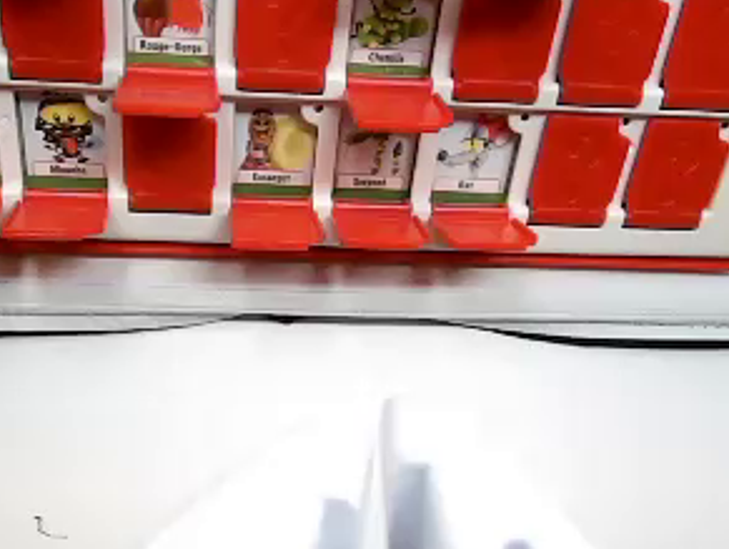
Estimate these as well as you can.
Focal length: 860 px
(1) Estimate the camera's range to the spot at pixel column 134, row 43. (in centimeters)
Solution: ~24.7 centimeters
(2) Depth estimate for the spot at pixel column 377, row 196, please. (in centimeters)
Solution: ~28.4 centimeters
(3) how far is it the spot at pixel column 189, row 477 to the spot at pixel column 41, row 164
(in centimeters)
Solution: ~10.9 centimeters
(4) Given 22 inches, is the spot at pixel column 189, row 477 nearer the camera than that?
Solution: yes
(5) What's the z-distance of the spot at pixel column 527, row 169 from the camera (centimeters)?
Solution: ~28.2 centimeters
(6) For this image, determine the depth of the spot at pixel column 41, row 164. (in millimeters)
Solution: ~258 millimeters
